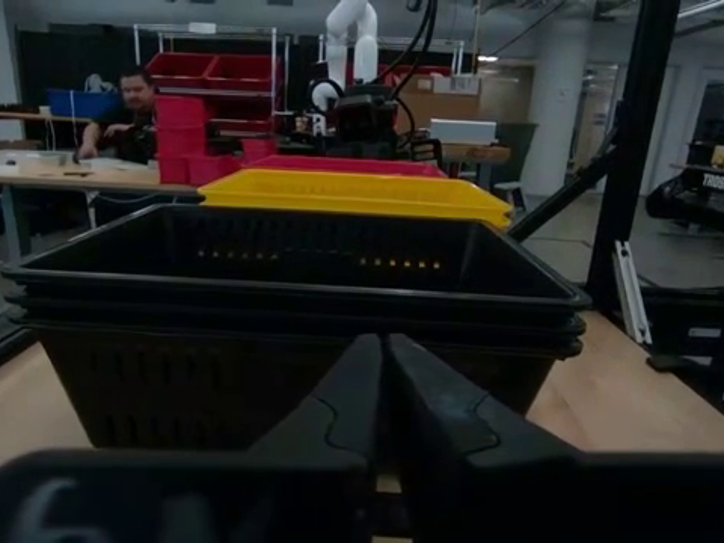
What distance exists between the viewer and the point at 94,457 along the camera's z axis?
34mm

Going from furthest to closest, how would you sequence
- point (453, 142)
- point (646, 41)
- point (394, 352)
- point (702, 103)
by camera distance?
point (702, 103), point (453, 142), point (646, 41), point (394, 352)

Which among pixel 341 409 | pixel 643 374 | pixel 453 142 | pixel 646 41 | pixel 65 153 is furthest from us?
pixel 65 153

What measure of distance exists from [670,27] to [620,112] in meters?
0.110

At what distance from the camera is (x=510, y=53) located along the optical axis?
205.19 inches

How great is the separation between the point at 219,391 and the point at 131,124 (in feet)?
10.642

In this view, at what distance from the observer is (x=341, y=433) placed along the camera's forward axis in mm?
63

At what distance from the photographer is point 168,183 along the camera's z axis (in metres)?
2.256

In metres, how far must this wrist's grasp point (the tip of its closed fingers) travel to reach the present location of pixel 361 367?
0.024

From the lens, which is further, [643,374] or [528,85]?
[528,85]

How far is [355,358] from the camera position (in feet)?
0.300

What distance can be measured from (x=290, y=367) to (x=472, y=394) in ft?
0.441

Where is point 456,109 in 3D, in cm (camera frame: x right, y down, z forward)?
(53.4, -92.5, 281.1)

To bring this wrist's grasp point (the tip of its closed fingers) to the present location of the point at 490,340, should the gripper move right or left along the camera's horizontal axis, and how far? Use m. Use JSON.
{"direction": "right", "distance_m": 0.043}

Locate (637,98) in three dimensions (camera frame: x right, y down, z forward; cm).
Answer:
(36.4, -22.9, 65.7)

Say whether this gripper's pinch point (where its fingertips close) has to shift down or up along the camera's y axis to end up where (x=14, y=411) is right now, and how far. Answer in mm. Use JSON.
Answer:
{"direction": "down", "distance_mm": 102}

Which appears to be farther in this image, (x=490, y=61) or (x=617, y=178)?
(x=490, y=61)

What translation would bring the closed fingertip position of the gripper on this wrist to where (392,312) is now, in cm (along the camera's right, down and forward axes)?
(0.6, -0.4, 7.9)

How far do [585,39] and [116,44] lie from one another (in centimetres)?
471.2

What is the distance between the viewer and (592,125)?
17.499ft

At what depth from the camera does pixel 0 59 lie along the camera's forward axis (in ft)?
15.031

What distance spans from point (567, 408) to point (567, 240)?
4.150 m

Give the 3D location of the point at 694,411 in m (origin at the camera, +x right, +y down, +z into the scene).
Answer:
(0.327, 0.138, 0.488)

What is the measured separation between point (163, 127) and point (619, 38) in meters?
5.027

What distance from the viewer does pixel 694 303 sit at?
0.744 m

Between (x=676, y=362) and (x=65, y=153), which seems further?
(x=65, y=153)

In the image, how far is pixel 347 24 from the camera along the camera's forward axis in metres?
2.194
